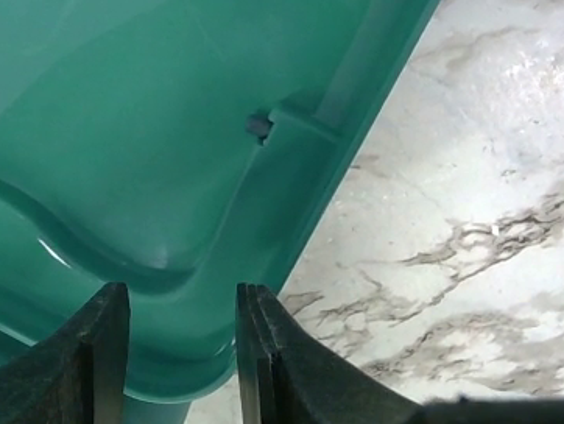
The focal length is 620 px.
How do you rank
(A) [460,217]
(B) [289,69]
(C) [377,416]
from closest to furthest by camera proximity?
(C) [377,416], (B) [289,69], (A) [460,217]

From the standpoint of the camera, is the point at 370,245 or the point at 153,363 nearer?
the point at 153,363

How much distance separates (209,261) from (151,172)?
0.098 feet

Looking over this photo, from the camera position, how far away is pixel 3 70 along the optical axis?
0.165 m

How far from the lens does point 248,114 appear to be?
0.543 ft

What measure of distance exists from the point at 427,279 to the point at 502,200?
0.046 meters

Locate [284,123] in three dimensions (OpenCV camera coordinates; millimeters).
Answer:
(0, -22, 158)

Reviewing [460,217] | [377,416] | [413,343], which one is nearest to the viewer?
[377,416]

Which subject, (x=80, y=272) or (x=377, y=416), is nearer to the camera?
(x=377, y=416)

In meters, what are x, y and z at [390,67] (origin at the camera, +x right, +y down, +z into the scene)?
(0.026, -0.036, 0.157)

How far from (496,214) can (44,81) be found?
0.179 metres

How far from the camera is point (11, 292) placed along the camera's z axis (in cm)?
16.8

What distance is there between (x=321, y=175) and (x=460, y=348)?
161mm

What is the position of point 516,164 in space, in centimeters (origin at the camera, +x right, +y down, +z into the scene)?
(8.8, -1.8, 24.4)

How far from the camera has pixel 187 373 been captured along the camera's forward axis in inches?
6.66

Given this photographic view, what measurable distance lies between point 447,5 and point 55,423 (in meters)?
0.198

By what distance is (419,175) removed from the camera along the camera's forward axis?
0.251 m

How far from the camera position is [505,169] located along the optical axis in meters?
0.245

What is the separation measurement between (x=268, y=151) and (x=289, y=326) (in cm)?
6.1

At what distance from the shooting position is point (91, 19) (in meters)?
0.162

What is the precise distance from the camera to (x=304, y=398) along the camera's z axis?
7.9cm

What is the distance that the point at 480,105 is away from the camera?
0.236 m

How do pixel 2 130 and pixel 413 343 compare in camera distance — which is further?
pixel 413 343
